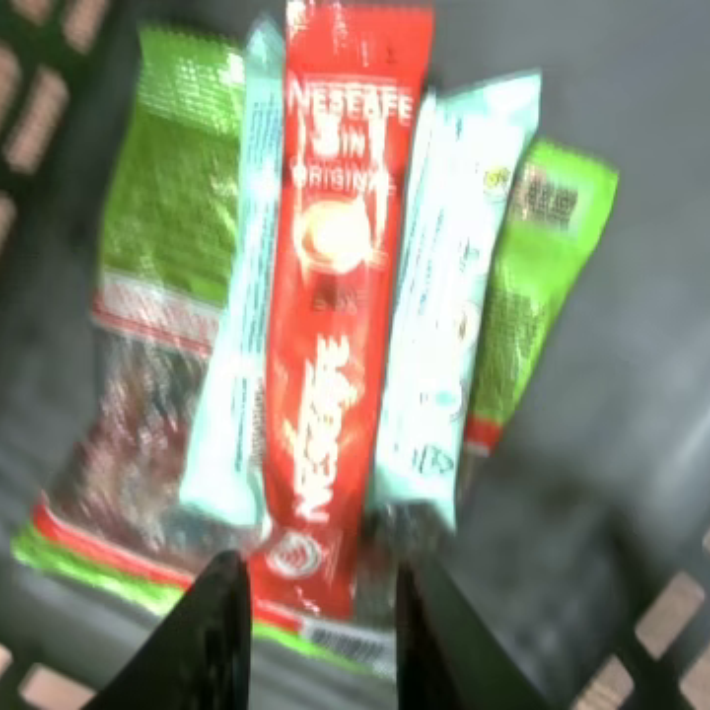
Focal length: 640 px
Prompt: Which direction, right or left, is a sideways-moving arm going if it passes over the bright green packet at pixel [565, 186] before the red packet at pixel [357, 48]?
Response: left

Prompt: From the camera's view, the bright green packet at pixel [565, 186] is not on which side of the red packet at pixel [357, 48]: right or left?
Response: left

